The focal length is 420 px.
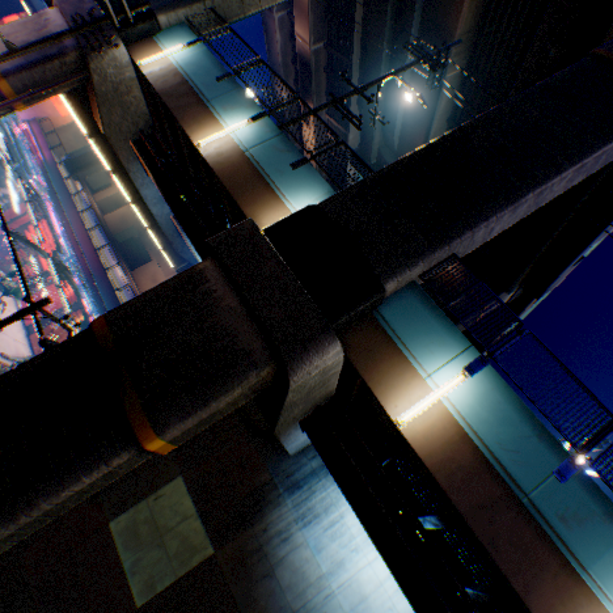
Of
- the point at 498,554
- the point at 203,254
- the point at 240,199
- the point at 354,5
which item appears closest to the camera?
the point at 498,554

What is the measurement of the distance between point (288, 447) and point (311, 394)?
17.0ft

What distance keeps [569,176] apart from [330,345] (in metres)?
8.25

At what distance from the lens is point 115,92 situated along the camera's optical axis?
15744 millimetres

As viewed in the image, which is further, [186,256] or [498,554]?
[186,256]

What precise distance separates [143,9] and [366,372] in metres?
11.7

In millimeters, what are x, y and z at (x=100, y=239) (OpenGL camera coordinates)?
(-23690, 7936, -47843)

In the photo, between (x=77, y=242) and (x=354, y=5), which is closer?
(x=354, y=5)

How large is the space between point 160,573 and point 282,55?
3745 cm

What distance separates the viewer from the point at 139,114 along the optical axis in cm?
1701

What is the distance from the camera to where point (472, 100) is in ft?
76.6

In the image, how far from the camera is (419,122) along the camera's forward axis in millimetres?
25910

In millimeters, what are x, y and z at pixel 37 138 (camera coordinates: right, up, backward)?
(-28321, 17844, -42823)

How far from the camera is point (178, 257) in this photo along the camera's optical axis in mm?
28144

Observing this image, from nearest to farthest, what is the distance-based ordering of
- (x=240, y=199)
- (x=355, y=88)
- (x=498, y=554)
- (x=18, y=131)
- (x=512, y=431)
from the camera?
(x=498, y=554)
(x=512, y=431)
(x=240, y=199)
(x=355, y=88)
(x=18, y=131)

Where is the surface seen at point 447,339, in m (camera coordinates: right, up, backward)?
(3.27, -0.73, -9.80)

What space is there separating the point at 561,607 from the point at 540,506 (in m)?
1.52

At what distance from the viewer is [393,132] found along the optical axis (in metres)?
28.2

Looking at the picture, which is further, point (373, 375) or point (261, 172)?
point (261, 172)

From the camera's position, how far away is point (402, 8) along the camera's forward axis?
21206 mm

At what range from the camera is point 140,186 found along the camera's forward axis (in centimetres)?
2001

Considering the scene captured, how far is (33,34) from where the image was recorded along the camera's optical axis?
48.0 feet

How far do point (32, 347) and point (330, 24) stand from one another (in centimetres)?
3324
